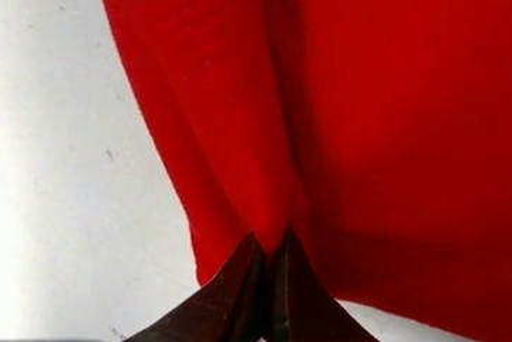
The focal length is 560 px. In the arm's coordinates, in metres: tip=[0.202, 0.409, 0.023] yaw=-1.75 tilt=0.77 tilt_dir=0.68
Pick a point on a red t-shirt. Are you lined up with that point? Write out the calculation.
Red t-shirt: at (465, 54)
Spot straight below the gripper: (283, 242)
Offset right in the picture ≈ 0.045 m
Offset up in the picture ≈ 0.056 m
Picture right, in the arm's axes = (cos(yaw), sin(yaw)) = (cos(-1.75), sin(-1.75)) = (-0.178, -0.984)
Picture up, in the arm's axes = (-sin(yaw), cos(yaw)) = (0.984, -0.178)
Move = offset right × picture right + offset up × picture up = 0.045 × (-0.178, -0.984) + 0.056 × (0.984, -0.178) = (0.047, -0.054) m
Goal = tip + move = (0.202, 0.409) + (0.047, -0.054) = (0.249, 0.355) m
Length of the move = √(0.047² + (-0.054)²) = 0.072 m
Lined up (within 0.02 m)? 0.072 ≥ 0.02, so no
